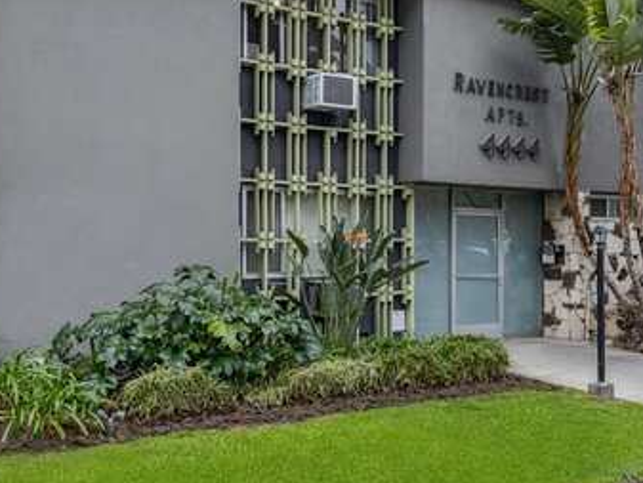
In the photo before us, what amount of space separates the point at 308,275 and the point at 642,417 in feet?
14.1

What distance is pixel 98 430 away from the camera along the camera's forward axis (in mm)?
6309

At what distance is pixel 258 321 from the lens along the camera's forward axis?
770 cm

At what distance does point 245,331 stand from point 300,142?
3.40 metres

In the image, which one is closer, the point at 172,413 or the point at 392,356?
the point at 172,413

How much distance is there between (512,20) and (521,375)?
202 inches

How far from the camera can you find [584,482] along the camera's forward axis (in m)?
5.80

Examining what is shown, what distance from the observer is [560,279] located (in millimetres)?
12636

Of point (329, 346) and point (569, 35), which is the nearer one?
point (329, 346)

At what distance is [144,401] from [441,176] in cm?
565

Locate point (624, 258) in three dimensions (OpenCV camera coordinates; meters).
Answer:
(4.51, 0.26, 12.10)

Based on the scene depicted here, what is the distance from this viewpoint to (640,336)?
1169cm

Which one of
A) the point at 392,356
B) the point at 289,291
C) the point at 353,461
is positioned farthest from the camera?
the point at 289,291

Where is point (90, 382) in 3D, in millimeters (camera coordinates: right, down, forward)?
(-2036, 1246, 6941)

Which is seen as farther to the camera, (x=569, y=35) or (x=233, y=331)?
(x=569, y=35)

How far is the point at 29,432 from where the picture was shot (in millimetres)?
6087

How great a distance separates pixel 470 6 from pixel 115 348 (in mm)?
7092

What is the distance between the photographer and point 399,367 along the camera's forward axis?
8.32 metres

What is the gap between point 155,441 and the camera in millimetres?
6169

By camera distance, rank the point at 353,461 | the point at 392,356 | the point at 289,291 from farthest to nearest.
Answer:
the point at 289,291 → the point at 392,356 → the point at 353,461

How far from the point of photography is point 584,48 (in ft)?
39.2

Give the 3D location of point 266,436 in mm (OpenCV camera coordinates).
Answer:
(-449, 1574, 6412)

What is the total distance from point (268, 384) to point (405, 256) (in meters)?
4.07
